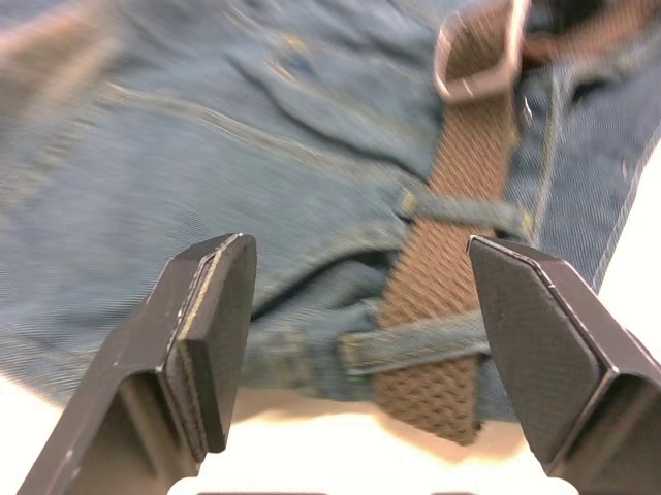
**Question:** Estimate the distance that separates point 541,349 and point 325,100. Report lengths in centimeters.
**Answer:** 21.7

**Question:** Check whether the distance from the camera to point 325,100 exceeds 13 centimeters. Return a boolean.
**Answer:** True

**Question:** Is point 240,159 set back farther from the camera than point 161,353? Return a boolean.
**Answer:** True

